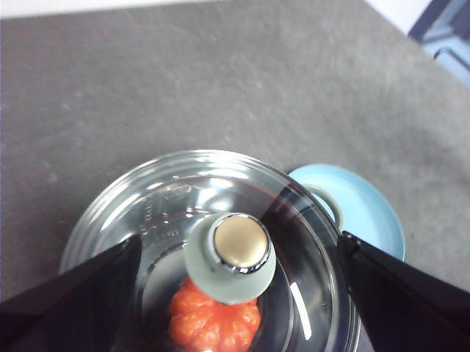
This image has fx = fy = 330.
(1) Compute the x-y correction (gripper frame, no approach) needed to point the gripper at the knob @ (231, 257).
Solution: left by 0.6 cm and down by 5.7 cm
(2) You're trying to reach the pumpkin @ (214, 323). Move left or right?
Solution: left
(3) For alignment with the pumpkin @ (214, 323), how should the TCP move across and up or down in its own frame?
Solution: left by 2.1 cm and down by 12.8 cm
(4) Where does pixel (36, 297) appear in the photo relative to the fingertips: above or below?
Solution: below
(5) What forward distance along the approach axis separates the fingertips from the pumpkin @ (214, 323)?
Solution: 9.0 cm
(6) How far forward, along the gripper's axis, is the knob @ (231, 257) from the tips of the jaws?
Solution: 7.5 cm
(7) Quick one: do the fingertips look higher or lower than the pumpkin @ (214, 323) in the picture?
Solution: higher
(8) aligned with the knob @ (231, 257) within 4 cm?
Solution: no
